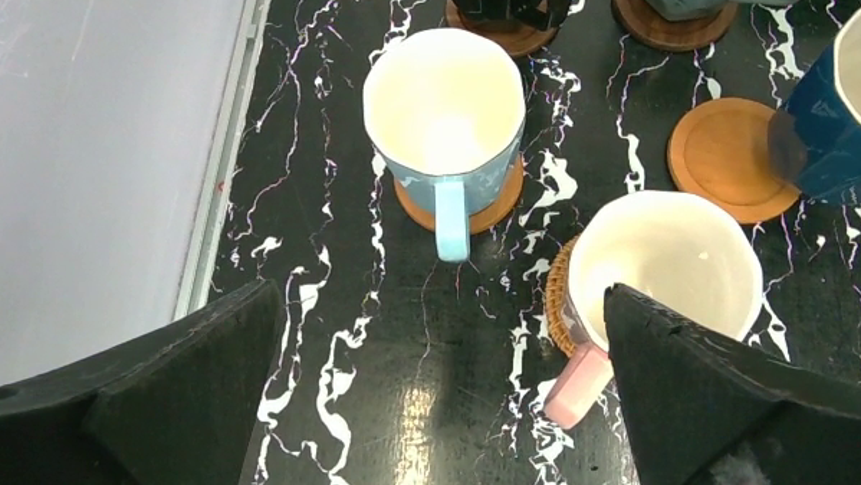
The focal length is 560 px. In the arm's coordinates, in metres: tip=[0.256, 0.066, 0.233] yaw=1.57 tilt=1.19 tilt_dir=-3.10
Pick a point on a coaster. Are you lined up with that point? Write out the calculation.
Coaster: at (719, 144)
Going straight down, the gripper lands at: (476, 363)
Gap right in the image ~ 0.168 m
Gap up in the image ~ 0.143 m
Image right, in the arm's axes = (cos(yaw), sin(yaw)) = (cos(1.57), sin(1.57)) = (0.001, 1.000)
Image up, in the arm's axes = (-sin(yaw), cos(yaw)) = (-1.000, 0.001)
Move = gap right * image right + gap up * image up = 0.168 * (0.001, 1.000) + 0.143 * (-1.000, 0.001) = (-0.143, 0.168) m
Goal = tip + move = (0.256, 0.066) + (-0.143, 0.168) = (0.113, 0.234) m
Length of the move = sqrt((-0.143)**2 + 0.168**2) = 0.221 m
Lined up (within 0.02 m)? 0.221 >= 0.02, so no
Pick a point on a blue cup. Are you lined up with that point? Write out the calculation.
Blue cup: at (837, 130)
Going straight down, the gripper lands at: (476, 363)
Gap right in the image ~ 0.176 m
Gap up in the image ~ 0.095 m
Image right, in the arm's axes = (cos(yaw), sin(yaw)) = (cos(1.57), sin(1.57)) = (0.001, 1.000)
Image up, in the arm's axes = (-sin(yaw), cos(yaw)) = (-1.000, 0.001)
Move = gap right * image right + gap up * image up = 0.176 * (0.001, 1.000) + 0.095 * (-1.000, 0.001) = (-0.095, 0.176) m
Goal = tip + move = (0.256, 0.066) + (-0.095, 0.176) = (0.161, 0.242) m
Length of the move = sqrt((-0.095)**2 + 0.176**2) = 0.200 m
Lined up (within 0.02 m)? 0.200 >= 0.02, so no
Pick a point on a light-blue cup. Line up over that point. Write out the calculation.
Light-blue cup: at (444, 98)
Going straight down, the gripper lands at: (476, 363)
Gap right in the image ~ -0.011 m
Gap up in the image ~ 0.132 m
Image right, in the arm's axes = (cos(yaw), sin(yaw)) = (cos(1.57), sin(1.57)) = (0.001, 1.000)
Image up, in the arm's axes = (-sin(yaw), cos(yaw)) = (-1.000, 0.001)
Move = gap right * image right + gap up * image up = -0.011 * (0.001, 1.000) + 0.132 * (-1.000, 0.001) = (-0.132, -0.011) m
Goal = tip + move = (0.256, 0.066) + (-0.132, -0.011) = (0.124, 0.055) m
Length of the move = sqrt((-0.132)**2 + (-0.011)**2) = 0.132 m
Lined up before the move (within 0.02 m)? 0.132 >= 0.02, so no
